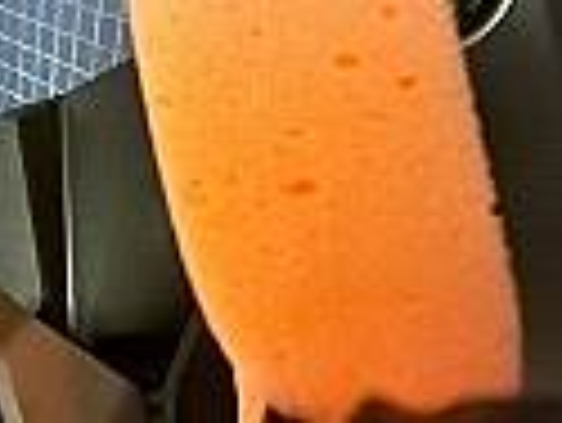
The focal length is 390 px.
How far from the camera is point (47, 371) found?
194 mm

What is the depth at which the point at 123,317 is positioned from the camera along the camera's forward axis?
334 mm

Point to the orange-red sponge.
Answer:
[334,191]

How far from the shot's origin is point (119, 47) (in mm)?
610

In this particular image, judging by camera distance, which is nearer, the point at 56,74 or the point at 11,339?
the point at 11,339

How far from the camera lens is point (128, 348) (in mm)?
331

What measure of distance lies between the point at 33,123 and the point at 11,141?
1.08 inches

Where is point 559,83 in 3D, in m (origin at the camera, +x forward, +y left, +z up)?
(0.175, -0.117, 0.054)

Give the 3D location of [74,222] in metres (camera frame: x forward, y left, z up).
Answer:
(0.371, 0.204, -0.011)

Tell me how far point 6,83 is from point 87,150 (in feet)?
1.986

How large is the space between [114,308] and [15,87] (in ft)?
2.211

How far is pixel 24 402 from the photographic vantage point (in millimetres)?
182

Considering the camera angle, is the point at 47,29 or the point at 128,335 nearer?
the point at 128,335

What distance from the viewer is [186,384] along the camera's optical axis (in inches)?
9.04

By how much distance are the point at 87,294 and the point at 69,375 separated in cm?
17.5

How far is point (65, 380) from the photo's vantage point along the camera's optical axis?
198mm

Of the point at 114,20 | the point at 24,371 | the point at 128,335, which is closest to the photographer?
the point at 24,371

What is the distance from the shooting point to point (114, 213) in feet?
1.115
